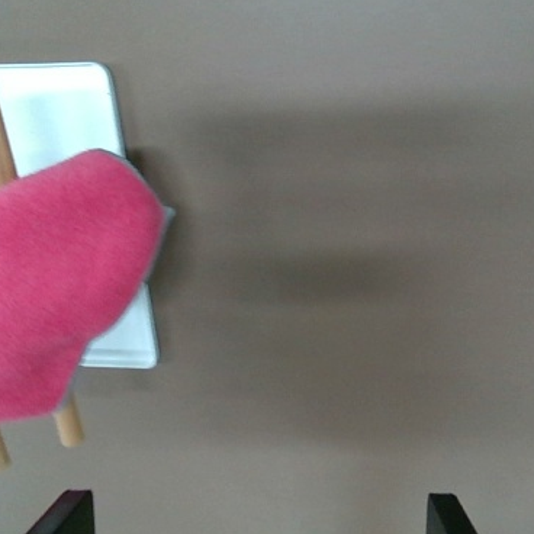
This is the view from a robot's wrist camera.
The TCP must translate sideways to align with the white tray at (57, 106), by 0.155 metres left.
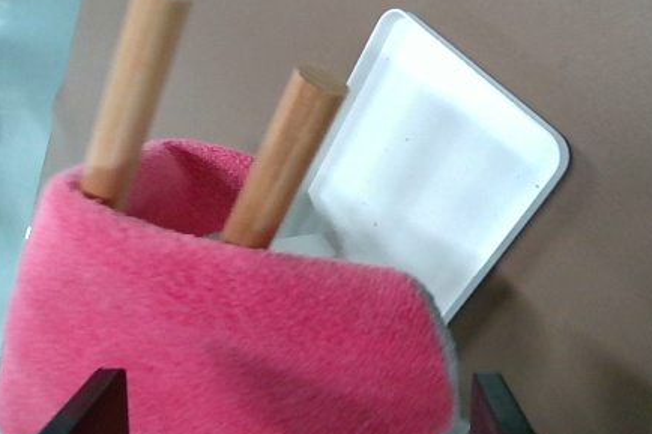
The TCP must translate sideways to align with the white tray at (434, 164), by 0.049 metres right.
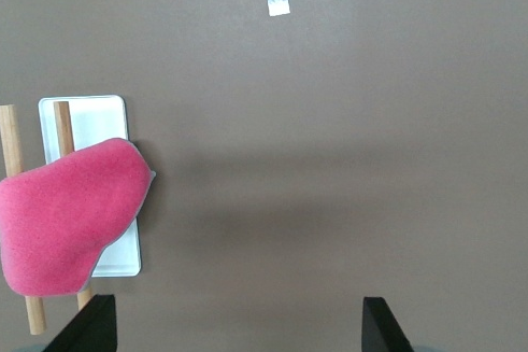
The TCP must translate sideways to align with the white tray at (98, 115), by 0.201 metres left.
